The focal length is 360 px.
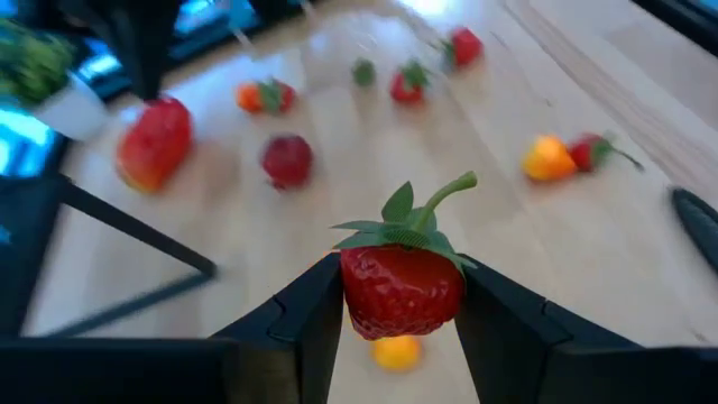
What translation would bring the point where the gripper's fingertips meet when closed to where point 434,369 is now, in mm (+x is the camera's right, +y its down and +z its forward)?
(37, 86, 123)

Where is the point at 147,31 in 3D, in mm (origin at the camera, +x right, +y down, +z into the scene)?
(-145, -118, 243)

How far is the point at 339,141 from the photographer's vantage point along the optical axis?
369 millimetres

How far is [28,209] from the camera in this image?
7.84 inches

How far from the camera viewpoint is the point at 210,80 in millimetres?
520

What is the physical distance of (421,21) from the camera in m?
0.430

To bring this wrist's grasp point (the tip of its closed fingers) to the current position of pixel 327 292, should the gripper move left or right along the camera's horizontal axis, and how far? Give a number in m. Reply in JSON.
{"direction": "left", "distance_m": 0.018}

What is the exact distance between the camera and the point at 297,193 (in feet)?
1.152

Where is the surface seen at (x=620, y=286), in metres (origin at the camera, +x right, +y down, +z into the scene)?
(0.160, 0.050, 0.223)

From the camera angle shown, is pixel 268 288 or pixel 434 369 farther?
pixel 268 288

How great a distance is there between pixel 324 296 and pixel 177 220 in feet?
1.192

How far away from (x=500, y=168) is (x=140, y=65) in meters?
0.275

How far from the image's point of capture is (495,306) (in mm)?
75

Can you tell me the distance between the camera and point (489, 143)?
30.9 cm

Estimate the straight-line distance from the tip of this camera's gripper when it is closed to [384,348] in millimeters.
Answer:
136

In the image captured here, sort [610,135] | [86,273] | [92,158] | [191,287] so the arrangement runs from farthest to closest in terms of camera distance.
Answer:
[92,158], [86,273], [191,287], [610,135]

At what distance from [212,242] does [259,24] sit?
35.7 cm

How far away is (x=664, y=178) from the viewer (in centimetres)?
24.7

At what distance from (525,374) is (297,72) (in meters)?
0.455

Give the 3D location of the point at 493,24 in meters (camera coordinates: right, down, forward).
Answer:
(0.141, -0.195, 0.388)

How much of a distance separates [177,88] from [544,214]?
52.8 centimetres

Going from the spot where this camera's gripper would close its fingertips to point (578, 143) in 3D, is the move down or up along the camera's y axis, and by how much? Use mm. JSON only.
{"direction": "up", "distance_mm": 65}

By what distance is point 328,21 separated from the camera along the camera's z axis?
1.638ft

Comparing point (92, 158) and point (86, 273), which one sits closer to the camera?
point (86, 273)

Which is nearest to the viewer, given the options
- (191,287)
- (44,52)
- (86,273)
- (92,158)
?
(191,287)

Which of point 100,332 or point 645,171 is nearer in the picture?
point 645,171

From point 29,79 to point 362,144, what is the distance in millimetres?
449
